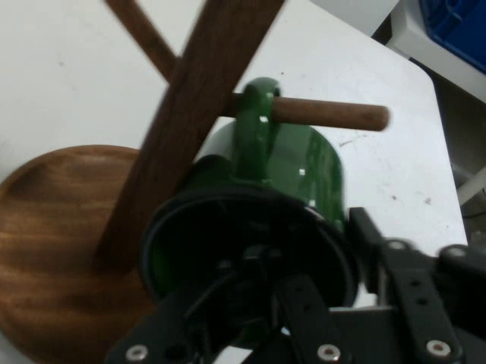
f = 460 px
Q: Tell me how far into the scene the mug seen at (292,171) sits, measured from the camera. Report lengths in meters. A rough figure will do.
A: Approximately 0.18 m.
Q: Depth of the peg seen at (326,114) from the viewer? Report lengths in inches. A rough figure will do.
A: Approximately 7 in.
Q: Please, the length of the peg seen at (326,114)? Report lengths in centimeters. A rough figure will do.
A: Approximately 4 cm.
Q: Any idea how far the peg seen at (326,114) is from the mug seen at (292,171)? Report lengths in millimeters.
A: Approximately 26 mm.
